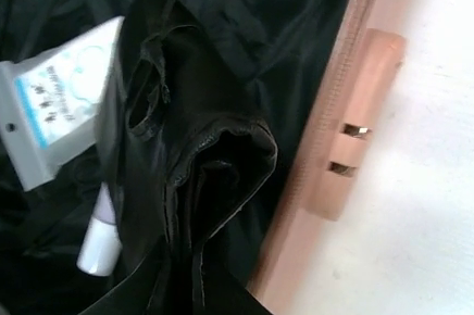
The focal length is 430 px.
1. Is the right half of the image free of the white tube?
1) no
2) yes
2
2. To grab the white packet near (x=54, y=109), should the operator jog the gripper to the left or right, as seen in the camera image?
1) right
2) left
2
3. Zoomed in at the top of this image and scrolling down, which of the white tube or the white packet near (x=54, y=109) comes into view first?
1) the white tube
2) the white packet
2
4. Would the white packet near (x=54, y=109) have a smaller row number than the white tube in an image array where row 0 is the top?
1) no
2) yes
2
